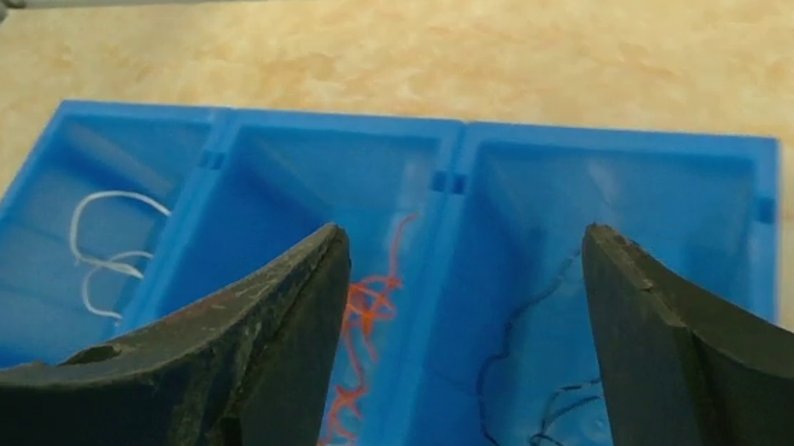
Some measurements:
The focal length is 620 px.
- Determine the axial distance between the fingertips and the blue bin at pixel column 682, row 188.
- 104 millimetres
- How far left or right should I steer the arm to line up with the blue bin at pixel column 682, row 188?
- right: 104 millimetres
